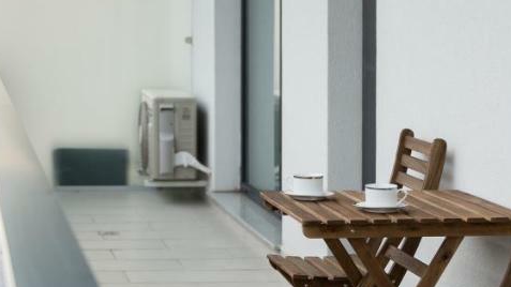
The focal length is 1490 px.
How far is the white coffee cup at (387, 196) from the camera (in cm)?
411.7
